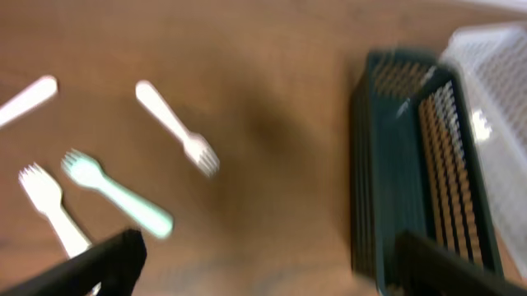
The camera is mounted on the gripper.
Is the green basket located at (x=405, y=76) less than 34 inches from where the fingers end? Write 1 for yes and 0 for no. 1
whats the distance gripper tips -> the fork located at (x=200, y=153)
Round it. approximately 10 inches
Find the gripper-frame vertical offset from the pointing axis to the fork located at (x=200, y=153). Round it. 3 inches down
